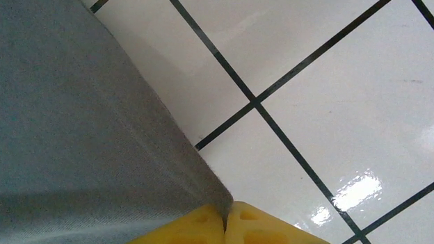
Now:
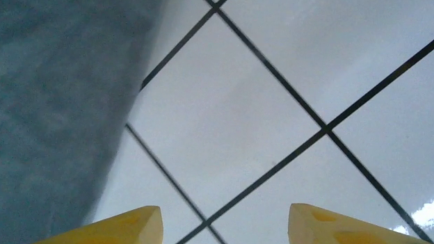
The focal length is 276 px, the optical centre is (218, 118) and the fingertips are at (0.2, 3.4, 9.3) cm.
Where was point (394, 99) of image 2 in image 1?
[316, 77]
